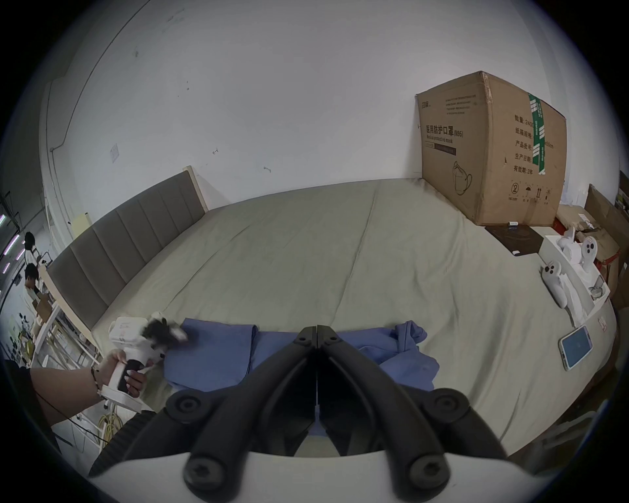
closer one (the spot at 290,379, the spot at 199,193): spot at 290,379
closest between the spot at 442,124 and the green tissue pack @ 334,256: can't see any green tissue pack
